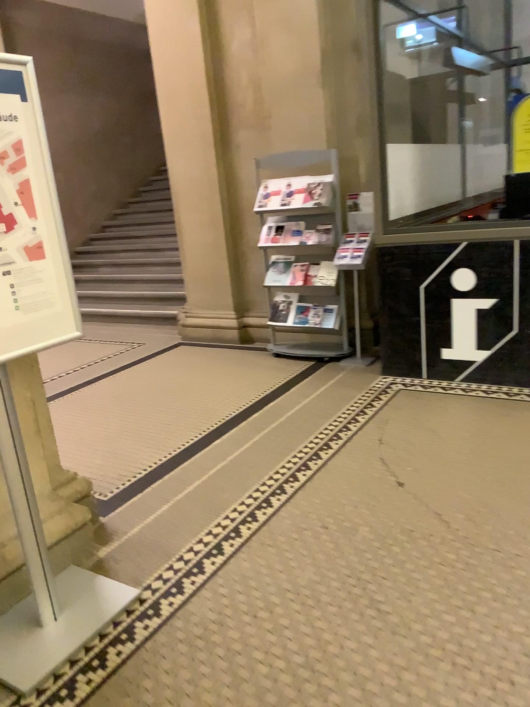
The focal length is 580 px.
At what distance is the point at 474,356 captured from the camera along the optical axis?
148 inches

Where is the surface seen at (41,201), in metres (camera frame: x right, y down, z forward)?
(-0.68, -0.44, 1.79)

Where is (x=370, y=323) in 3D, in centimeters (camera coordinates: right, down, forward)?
(82, -17, 452)

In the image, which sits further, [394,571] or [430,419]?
[430,419]

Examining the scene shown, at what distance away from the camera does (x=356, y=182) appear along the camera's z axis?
4.67m

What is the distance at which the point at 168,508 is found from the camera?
268 centimetres

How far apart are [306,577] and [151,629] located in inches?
22.3

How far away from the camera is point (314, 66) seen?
443 cm

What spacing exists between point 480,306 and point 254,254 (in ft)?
6.60

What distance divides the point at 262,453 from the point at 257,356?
1.86 metres

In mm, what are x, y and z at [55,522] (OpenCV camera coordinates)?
(-782, 660, 2191)

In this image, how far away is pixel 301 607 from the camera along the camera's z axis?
6.45 ft

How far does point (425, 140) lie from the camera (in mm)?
4863

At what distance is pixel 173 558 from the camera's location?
2.30 meters

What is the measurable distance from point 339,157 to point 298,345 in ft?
5.02

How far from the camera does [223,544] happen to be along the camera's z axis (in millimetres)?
2365

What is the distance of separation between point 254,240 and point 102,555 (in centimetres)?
318

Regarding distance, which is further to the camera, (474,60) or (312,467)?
(474,60)

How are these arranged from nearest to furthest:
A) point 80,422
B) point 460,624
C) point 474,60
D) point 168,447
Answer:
point 460,624, point 168,447, point 80,422, point 474,60

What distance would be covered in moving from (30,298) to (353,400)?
2.41 metres

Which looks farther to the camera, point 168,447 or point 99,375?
point 99,375

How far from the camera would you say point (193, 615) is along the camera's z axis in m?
1.98

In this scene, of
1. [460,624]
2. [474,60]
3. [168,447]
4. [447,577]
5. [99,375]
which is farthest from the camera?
[99,375]
